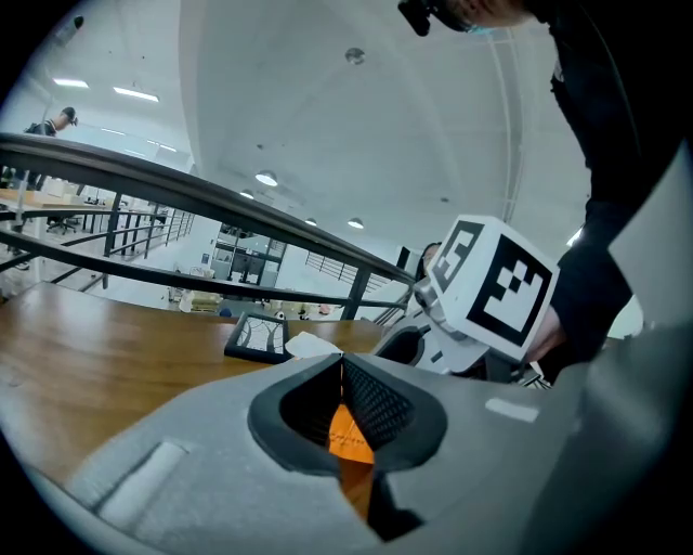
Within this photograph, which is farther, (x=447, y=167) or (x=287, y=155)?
(x=287, y=155)

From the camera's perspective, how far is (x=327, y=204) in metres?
7.094

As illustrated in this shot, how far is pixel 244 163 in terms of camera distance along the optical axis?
4804mm

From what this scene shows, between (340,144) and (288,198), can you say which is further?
(288,198)

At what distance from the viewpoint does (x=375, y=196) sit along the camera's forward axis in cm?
540.7

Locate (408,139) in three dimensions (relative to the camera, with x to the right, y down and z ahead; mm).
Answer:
(1294, -2697, 2552)

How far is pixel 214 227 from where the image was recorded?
573.3 cm

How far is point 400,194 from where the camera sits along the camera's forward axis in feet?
15.544

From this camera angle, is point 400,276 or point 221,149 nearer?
point 400,276

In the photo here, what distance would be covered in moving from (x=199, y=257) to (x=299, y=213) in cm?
498.7

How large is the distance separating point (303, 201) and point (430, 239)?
579.8 centimetres

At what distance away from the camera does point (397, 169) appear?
11.863 feet

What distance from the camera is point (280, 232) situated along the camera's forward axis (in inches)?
17.84

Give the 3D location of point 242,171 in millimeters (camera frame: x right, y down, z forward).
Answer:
(-4207, -4344, 5522)

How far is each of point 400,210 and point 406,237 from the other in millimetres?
1095

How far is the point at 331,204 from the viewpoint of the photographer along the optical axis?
22.997ft

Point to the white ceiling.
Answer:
(379, 142)

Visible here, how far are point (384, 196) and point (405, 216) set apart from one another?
117.0 centimetres
